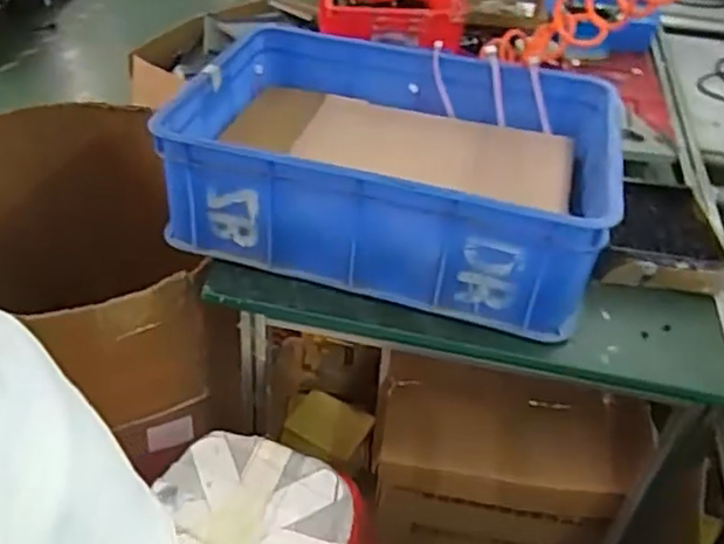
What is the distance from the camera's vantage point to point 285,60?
3.924 feet

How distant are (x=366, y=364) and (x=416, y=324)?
0.731 metres

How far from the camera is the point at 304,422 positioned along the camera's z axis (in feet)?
5.174

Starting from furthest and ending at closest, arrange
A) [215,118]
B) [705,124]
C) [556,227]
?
[705,124]
[215,118]
[556,227]

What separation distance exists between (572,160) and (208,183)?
1.937 feet

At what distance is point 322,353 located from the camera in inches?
65.95

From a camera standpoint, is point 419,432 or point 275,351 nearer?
point 419,432

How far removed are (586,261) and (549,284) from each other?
6.1 centimetres

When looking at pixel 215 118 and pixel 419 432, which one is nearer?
pixel 215 118

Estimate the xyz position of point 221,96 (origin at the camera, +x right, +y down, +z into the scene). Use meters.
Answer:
(-0.221, -0.276, 1.081)

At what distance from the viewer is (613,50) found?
166.2 centimetres

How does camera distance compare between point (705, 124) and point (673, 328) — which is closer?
point (673, 328)

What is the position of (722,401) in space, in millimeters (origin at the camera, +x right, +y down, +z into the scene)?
(439, 158, 918)

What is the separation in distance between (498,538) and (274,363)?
2.215 ft

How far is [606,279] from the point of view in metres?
1.043

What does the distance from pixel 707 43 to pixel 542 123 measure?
3.078 ft

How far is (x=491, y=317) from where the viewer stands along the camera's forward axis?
3.139 feet

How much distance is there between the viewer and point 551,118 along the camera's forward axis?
1.159 meters

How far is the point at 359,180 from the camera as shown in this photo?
859mm

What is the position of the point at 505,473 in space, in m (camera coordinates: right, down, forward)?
(0.238, 0.335, 1.228)

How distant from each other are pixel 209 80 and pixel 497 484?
81.1 cm

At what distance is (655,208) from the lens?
114.8 centimetres

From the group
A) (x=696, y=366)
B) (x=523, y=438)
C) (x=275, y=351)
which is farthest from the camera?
(x=275, y=351)
